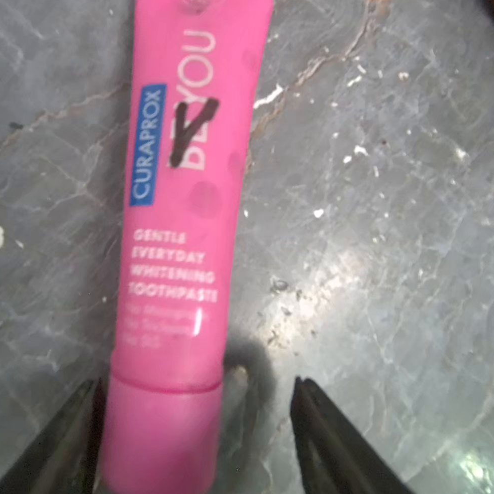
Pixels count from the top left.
In this wrist-cam shot, should you move up or down to point straight at the pink toothpaste tube at [187, 160]?

up

What's the camera depth reading for the pink toothpaste tube at [187, 160] in meters? A rough figure will do. Leave out the unit.

0.08

